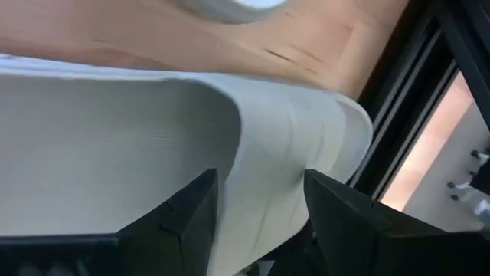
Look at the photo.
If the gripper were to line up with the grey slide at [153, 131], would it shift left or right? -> left
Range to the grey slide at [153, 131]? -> approx. 12.2 cm
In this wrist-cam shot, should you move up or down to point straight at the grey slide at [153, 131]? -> up
